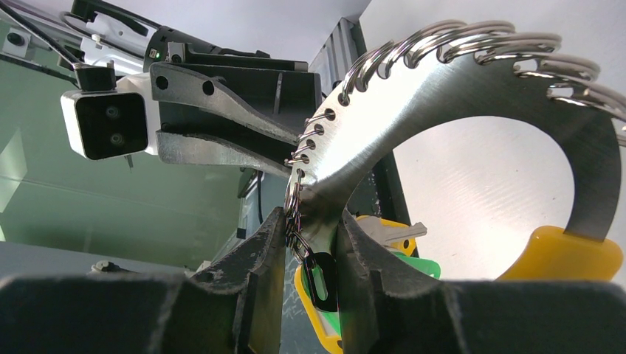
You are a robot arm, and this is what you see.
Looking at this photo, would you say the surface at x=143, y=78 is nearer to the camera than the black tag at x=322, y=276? no
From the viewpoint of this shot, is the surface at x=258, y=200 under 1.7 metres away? yes
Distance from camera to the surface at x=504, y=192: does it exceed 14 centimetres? yes
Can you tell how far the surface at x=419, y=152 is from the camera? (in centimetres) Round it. The z-distance from the camera to the surface at x=419, y=152 is 37 centimetres.
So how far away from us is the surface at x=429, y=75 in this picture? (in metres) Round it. The distance between the lens and the surface at x=429, y=75 is 0.08 metres.
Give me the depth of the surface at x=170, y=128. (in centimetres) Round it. The estimated depth of the surface at x=170, y=128 from the camera is 20 centimetres.
